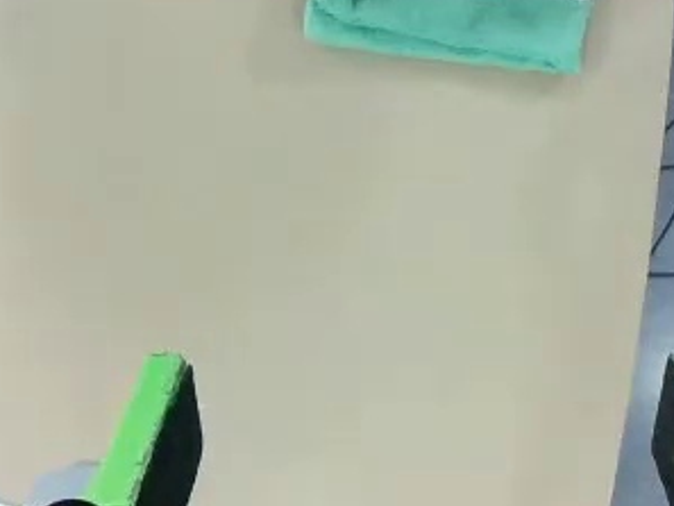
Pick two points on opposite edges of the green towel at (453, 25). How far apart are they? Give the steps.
Physical span ≈ 17.0 cm
Opposite edges: (305, 14), (583, 35)
Span in pixels = √((583 - 305)² + (35 - 14)²) = 279 px
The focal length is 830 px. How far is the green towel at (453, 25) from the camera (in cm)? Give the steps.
Distance from the camera = focal length × physical span / span in pixels = 830 × 17.0 / 279 = 50.6 cm
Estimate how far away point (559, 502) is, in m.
0.499
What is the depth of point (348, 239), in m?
0.513
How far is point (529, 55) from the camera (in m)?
0.485
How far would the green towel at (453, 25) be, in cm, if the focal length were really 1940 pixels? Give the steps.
Distance from the camera = focal length × physical span / span in pixels = 1940 × 17.0 / 279 = 118.2 cm
